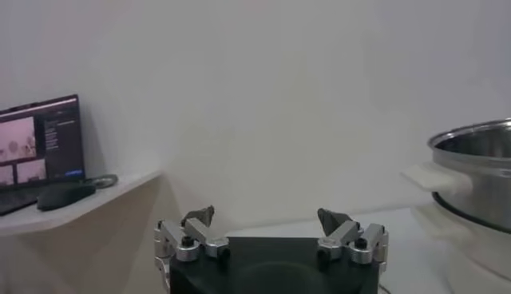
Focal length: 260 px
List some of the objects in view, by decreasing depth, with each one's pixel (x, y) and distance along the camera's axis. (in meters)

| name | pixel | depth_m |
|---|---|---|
| black laptop | [41, 143] | 0.762 |
| black computer mouse | [58, 196] | 0.490 |
| white electric steamer pot | [468, 176] | 0.273 |

